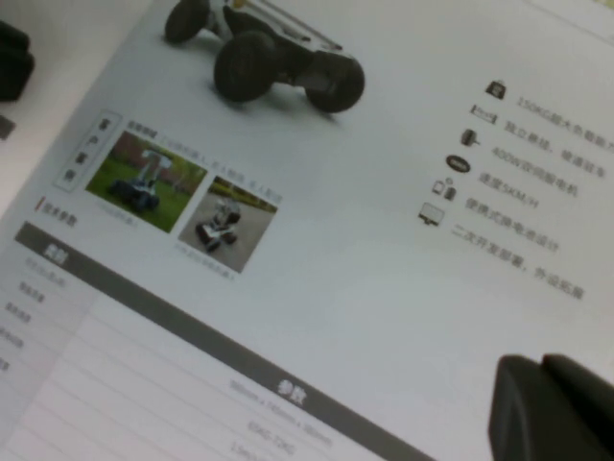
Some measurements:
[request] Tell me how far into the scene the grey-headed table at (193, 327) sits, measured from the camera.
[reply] Roughly 195mm.
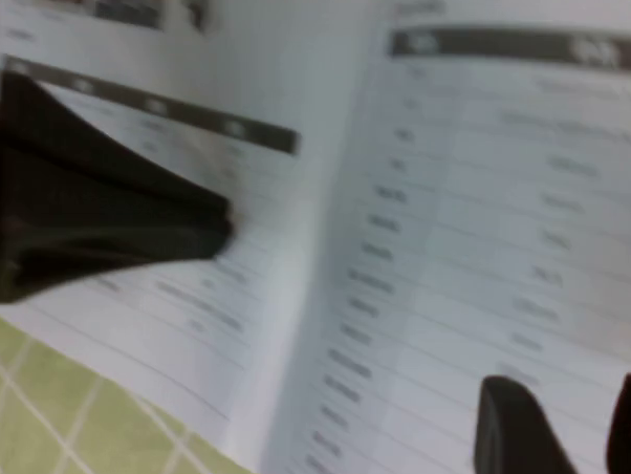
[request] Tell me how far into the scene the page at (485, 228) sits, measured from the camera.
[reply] Roughly 155mm.
